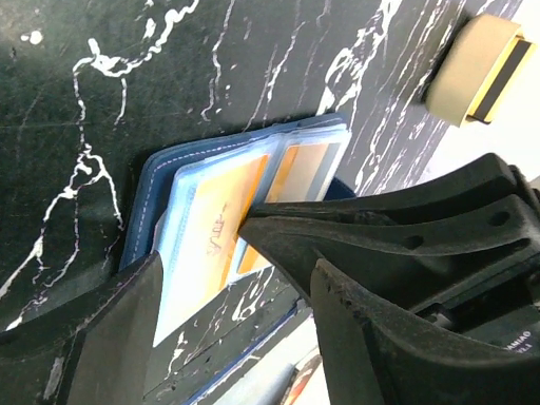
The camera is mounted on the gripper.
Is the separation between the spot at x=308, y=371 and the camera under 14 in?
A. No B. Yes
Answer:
A.
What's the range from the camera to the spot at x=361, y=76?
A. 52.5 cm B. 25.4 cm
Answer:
B.
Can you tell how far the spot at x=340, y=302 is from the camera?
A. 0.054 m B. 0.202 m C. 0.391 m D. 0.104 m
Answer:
D.
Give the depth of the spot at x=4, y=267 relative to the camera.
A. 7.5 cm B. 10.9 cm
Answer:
B.
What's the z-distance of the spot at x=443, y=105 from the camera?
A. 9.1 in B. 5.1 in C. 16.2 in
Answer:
C.
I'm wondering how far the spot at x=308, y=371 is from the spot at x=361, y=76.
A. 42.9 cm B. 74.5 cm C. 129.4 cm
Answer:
B.
